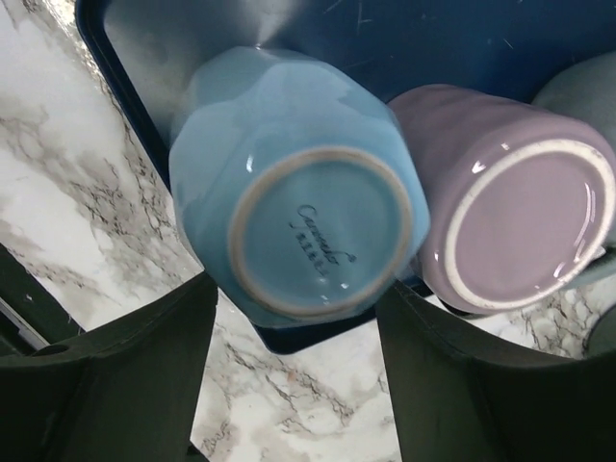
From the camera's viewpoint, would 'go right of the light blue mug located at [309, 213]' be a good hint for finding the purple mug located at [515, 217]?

Yes

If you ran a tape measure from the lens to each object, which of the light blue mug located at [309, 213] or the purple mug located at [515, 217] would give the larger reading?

The purple mug

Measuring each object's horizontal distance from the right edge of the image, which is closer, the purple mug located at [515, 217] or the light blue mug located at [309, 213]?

The purple mug

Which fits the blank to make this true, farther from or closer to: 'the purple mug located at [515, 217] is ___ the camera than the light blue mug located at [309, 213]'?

Farther from

